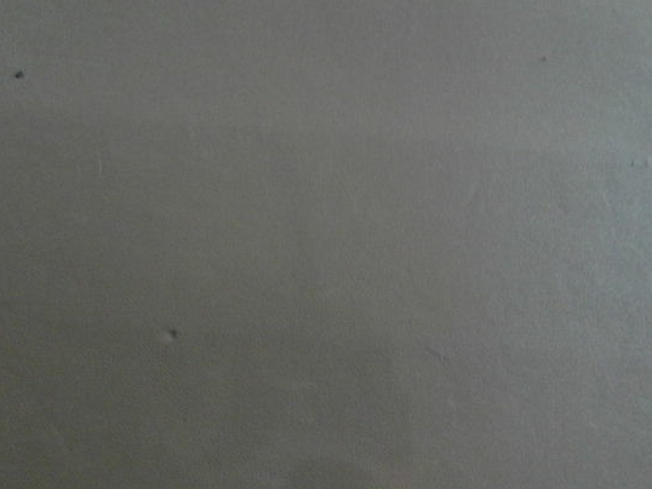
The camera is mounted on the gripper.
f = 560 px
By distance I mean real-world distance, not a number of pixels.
point-to-point distance the spot at <486, 88>–the spot at <548, 420>: 121 mm
point-to-point distance the spot at <256, 171>–the spot at <249, 306>: 49 mm
point-to-point distance the spot at <634, 268>–the spot at <508, 4>: 110 mm
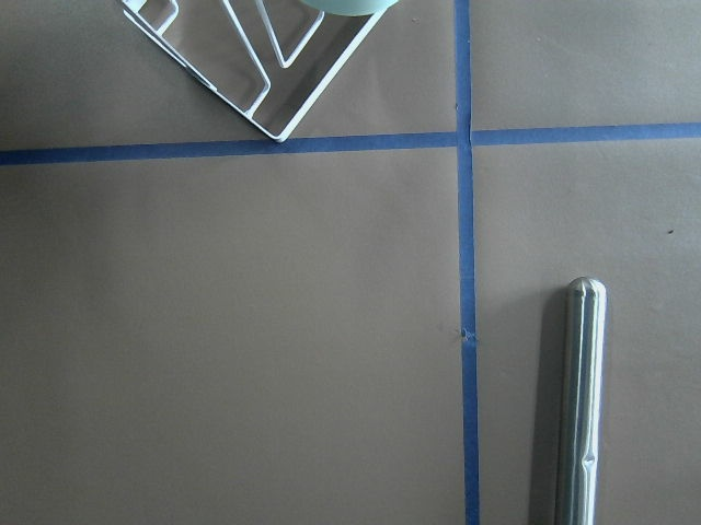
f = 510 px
point-to-point distance the spot at <547, 347>–the spot at <400, 410>: 108 mm
point-to-point distance the spot at <675, 158>–the spot at <9, 20>: 452 mm
point-to-point distance the spot at <57, 428>–the spot at <532, 293>: 339 mm
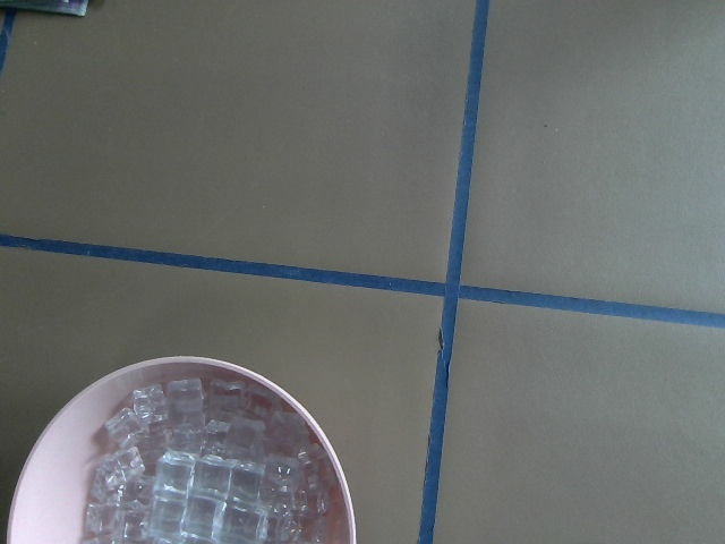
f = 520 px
point-to-point distance the spot at <655, 398>–the spot at <94, 19>: 541 mm
point-to-point distance the spot at <657, 460>–the spot at <58, 328>: 462 mm
point-to-point distance the spot at <525, 346>–the spot at <537, 472>: 89 mm
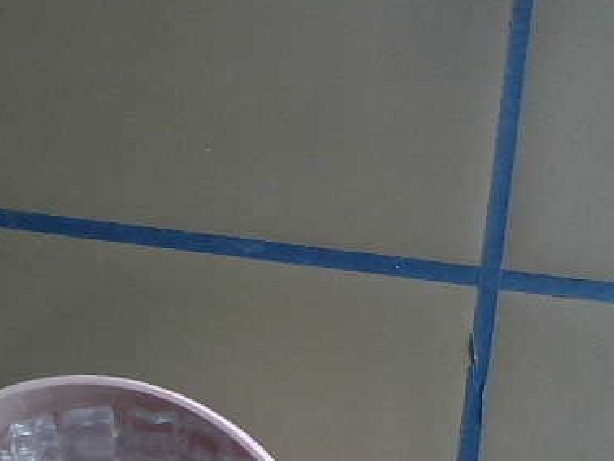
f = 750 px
point-to-point distance the spot at <465, 297>–the spot at <291, 406>: 103 mm
point-to-point distance the spot at <99, 244>–the spot at <518, 377>: 227 mm
point-to-point distance the spot at <583, 146>–the spot at <567, 34>: 59 mm
